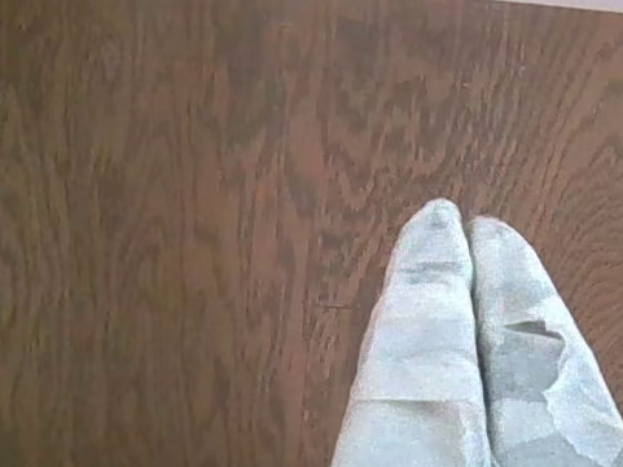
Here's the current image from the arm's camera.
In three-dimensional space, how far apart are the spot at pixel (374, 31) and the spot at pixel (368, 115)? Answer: 6 centimetres
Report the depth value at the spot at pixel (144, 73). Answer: 57 centimetres
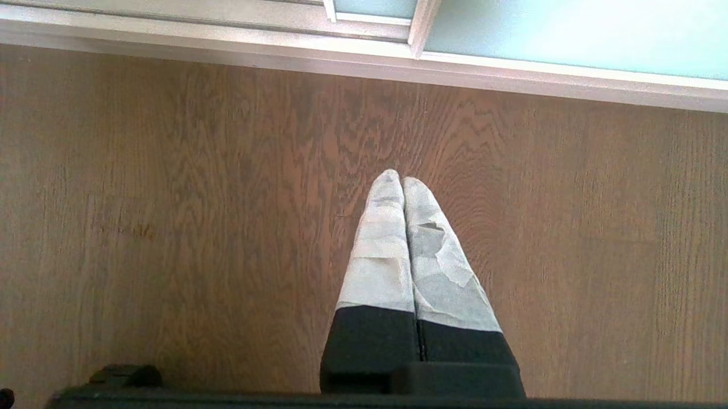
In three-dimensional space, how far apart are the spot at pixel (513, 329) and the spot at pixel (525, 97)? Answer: 36 centimetres
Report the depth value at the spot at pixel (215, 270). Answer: 56 centimetres
